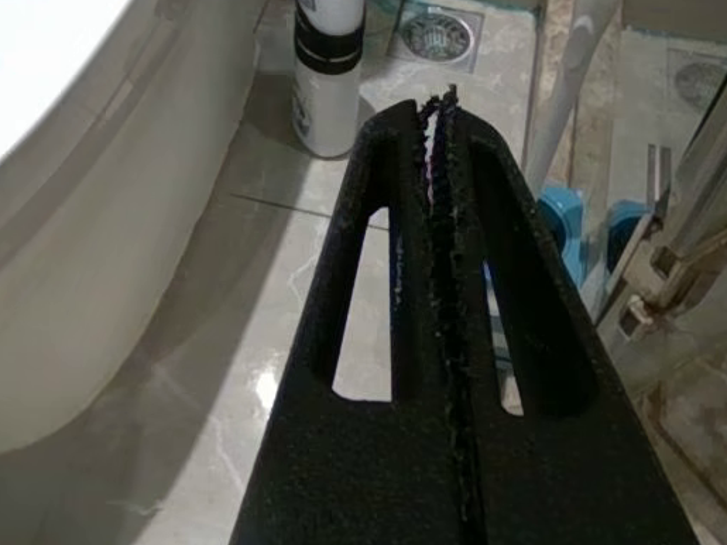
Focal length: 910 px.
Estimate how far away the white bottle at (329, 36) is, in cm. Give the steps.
Actual size ≈ 6.3 cm
Edge pixels: (294, 33), (363, 39)
Apparent size = √((363 − 294)² + (39 − 33)²) = 69 px
Depth = focal length × actual size / apparent size = 910 × 6.3 / 69 = 83.1 cm
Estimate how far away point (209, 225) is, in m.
0.899
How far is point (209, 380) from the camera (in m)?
0.796
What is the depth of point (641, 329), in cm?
54.4
